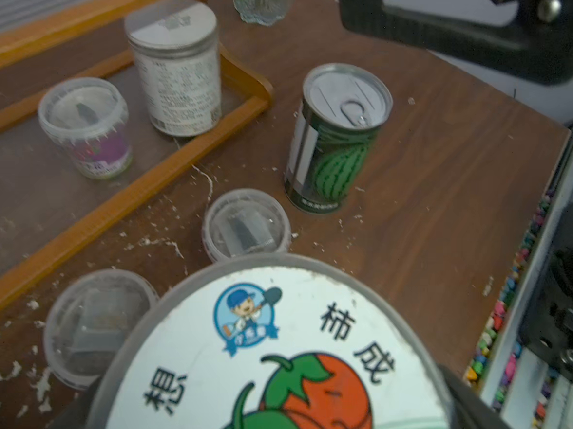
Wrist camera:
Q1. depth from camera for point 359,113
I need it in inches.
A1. The camera is 10.3 inches from point 359,113.

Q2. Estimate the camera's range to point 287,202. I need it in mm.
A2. It's about 351 millimetres away.

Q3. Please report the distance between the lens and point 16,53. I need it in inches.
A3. Around 7.3 inches.

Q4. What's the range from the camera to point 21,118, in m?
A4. Maybe 0.343 metres.

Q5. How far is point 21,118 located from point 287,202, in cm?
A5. I get 30.8 centimetres.

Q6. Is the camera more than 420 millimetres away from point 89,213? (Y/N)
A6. N

